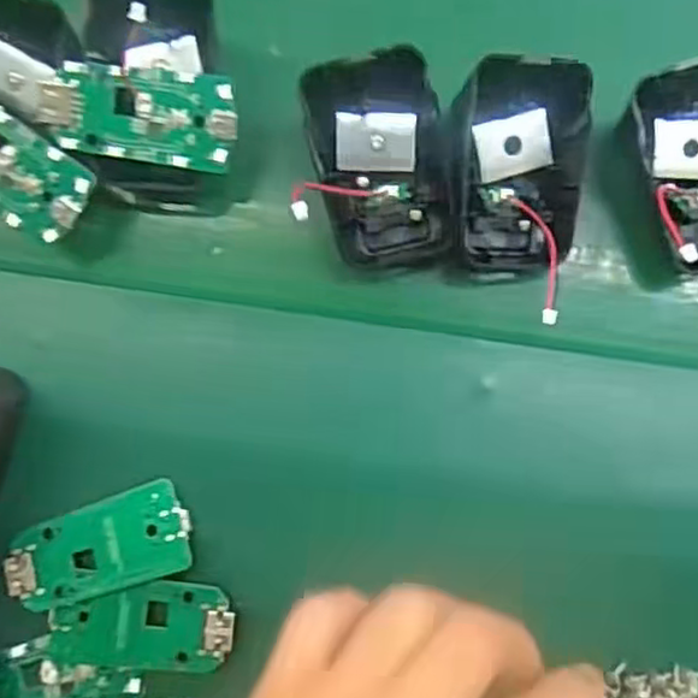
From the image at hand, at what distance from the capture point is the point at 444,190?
28.3 cm

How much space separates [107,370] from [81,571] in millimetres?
76

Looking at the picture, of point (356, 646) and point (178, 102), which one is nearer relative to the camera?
point (356, 646)

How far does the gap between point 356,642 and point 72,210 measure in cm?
17.3

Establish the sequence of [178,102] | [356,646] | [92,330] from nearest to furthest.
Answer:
1. [356,646]
2. [178,102]
3. [92,330]

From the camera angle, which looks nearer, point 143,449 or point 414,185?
point 414,185

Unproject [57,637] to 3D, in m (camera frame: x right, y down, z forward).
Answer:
(-0.102, 0.101, 0.284)

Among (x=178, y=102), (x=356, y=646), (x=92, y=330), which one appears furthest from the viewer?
(x=92, y=330)

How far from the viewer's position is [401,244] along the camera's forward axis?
0.293 m

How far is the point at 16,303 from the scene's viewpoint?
0.298 metres

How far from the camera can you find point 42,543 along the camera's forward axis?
28.6 centimetres

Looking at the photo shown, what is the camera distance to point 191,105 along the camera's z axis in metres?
0.273

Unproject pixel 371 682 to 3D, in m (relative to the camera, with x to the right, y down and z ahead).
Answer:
(0.006, 0.092, 0.219)

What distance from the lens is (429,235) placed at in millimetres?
289

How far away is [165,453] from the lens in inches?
13.03

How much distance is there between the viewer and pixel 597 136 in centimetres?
29.3

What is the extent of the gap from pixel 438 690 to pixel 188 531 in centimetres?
11.0

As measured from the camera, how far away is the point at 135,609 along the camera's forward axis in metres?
0.283

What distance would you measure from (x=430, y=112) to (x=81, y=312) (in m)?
0.151

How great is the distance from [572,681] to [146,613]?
146mm

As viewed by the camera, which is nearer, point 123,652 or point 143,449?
point 123,652

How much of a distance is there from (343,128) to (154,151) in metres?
0.066

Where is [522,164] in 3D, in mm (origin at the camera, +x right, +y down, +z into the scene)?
(62, -65, 279)
